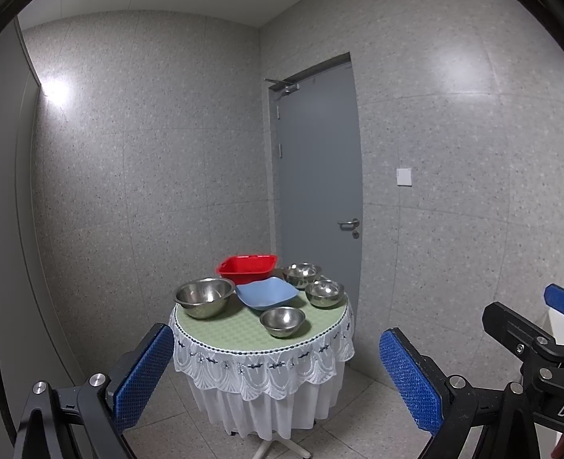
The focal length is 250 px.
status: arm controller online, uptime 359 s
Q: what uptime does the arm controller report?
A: the arm controller reports an uptime of 359 s.
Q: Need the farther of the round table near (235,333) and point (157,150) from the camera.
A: point (157,150)
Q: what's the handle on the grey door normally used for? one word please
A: opening
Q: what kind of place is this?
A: it's a plain indoor space with grey tiled walls and a grey tiled floor.
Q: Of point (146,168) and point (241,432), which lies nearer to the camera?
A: point (241,432)
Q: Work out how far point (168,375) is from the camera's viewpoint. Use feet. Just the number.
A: 5
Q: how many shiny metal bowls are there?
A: four metal bowls
